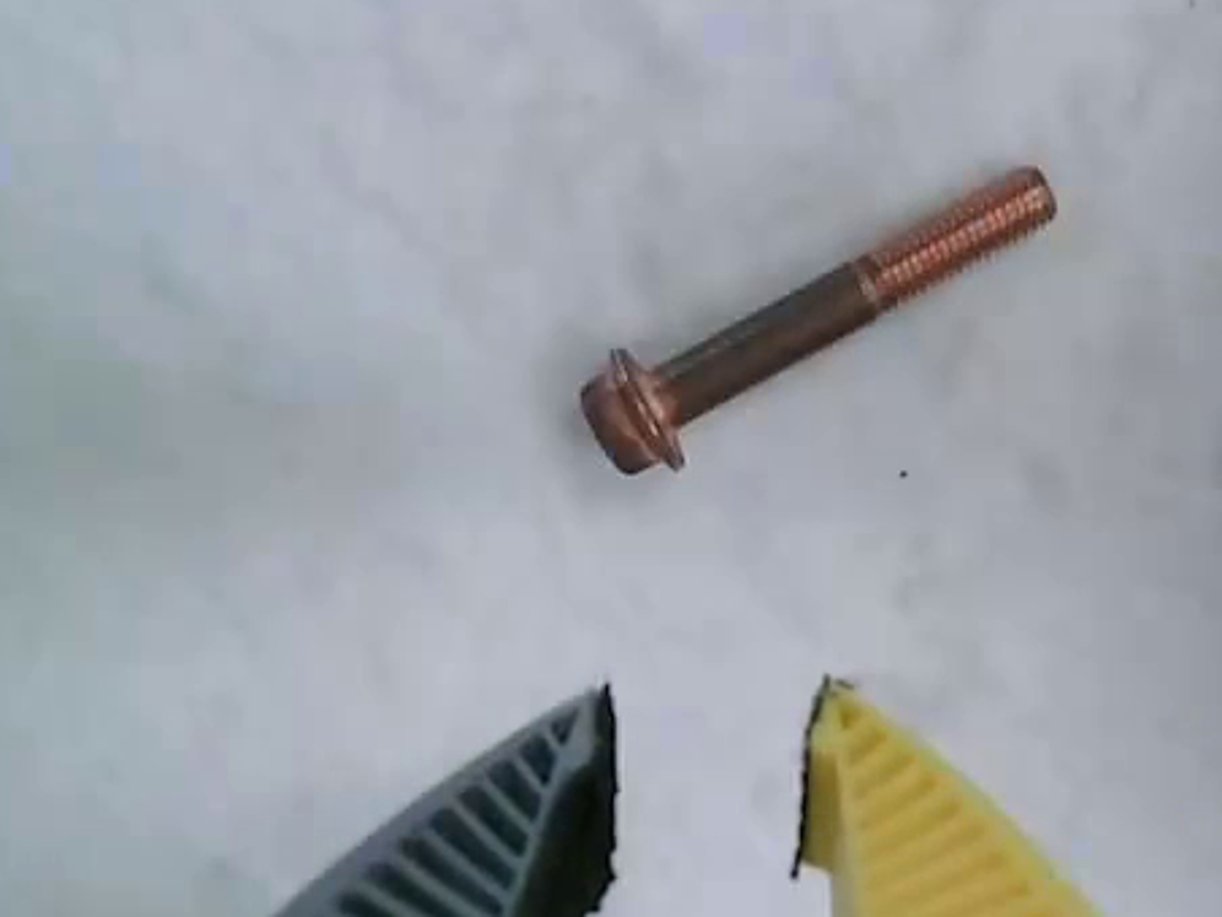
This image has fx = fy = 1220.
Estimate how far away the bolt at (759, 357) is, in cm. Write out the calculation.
Actual size: about 7.5 cm
Endpoints: (594, 433), (1034, 232)
Apparent size = sqrt((1034 - 594)^2 + (433 - 232)^2) = 484 px
Distance = focal length * actual size / apparent size = 1220 * 7.5 / 484 = 18.9 cm
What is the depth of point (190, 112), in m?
0.188
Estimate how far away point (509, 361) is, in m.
0.197
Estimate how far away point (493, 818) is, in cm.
10.9
